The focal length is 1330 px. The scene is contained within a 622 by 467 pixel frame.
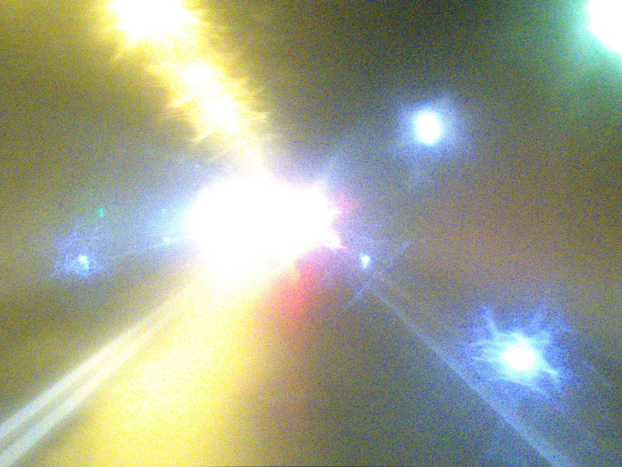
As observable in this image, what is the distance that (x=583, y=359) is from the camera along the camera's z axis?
1249 cm

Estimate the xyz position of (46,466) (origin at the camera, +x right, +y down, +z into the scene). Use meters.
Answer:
(-1.60, 1.39, 8.03)

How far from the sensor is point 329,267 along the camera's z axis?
123ft

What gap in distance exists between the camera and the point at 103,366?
478 inches

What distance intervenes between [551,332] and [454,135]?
45.8 feet

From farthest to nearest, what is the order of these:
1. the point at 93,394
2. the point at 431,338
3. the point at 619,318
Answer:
the point at 431,338 → the point at 619,318 → the point at 93,394

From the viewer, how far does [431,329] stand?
16.9m

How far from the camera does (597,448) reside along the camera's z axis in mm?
8389

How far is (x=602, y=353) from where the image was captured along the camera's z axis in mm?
12843

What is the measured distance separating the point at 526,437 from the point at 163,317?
10370 millimetres

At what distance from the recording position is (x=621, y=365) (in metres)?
12.2

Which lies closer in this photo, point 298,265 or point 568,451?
point 568,451

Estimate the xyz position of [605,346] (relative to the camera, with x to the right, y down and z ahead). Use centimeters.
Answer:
(296, 113, 1344)

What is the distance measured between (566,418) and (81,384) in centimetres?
508

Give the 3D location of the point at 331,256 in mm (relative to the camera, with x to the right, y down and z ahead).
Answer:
(579, 634, 37360)

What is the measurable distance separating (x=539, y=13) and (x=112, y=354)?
7016mm

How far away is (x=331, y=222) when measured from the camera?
37368 mm

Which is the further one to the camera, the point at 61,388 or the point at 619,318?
the point at 619,318

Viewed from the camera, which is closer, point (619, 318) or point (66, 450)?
point (66, 450)

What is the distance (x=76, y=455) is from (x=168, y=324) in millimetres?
8923

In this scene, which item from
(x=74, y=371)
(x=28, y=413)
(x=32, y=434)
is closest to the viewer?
(x=32, y=434)

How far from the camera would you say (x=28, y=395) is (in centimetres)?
972

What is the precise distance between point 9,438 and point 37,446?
0.20 metres
